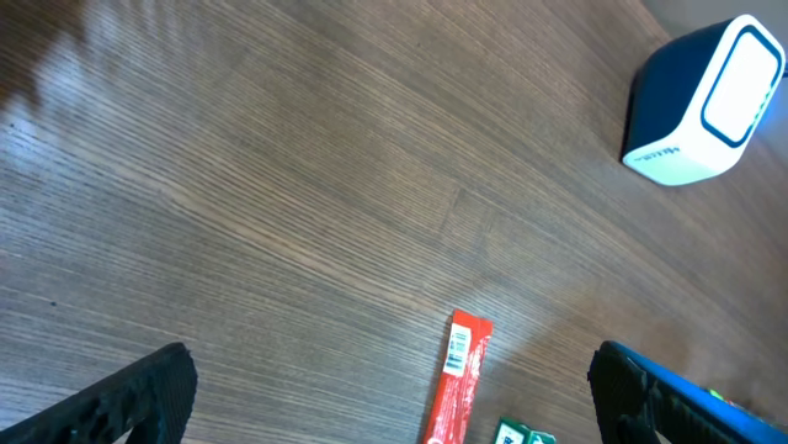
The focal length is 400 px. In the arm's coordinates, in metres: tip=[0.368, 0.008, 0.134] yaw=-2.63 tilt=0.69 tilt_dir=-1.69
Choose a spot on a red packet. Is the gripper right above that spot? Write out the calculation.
Red packet: pixel (458, 385)
Going straight down, the gripper lands at: (278, 301)
Gap right in the image ≈ 0.122 m
Gap up in the image ≈ -0.060 m
Image right, in the arm's axes = (cos(yaw), sin(yaw)) = (cos(-2.63), sin(-2.63)) = (-0.872, -0.490)
Image up, in the arm's axes = (-sin(yaw), cos(yaw)) = (0.490, -0.872)
Move = gap right × image right + gap up × image up = 0.122 × (-0.872, -0.490) + (-0.060) × (0.490, -0.872) = (-0.136, -0.007) m
Target = tip + move = (0.368, 0.008) + (-0.136, -0.007) = (0.232, 0.001) m
Length of the move = √((-0.136)² + (-0.007)²) = 0.136 m
Lined up (within 0.02 m)? 0.136 ≥ 0.02, so no
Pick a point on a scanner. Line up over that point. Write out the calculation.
Scanner: pixel (702, 105)
Going straight down, the gripper lands at: (278, 301)
Gap right in the image ≈ 0.314 m
Gap up in the image ≈ 0.151 m
Image right, in the arm's axes = (cos(yaw), sin(yaw)) = (cos(-2.63), sin(-2.63)) = (-0.872, -0.490)
Image up, in the arm's axes = (-sin(yaw), cos(yaw)) = (0.490, -0.872)
Move = gap right × image right + gap up × image up = 0.314 × (-0.872, -0.490) + 0.151 × (0.490, -0.872) = (-0.200, -0.286) m
Target = tip + move = (0.368, 0.008) + (-0.200, -0.286) = (0.168, -0.278) m
Length of the move = √((-0.200)² + (-0.286)²) = 0.349 m
Lined up already (within 0.02 m)? 0.349 ≥ 0.02, so no
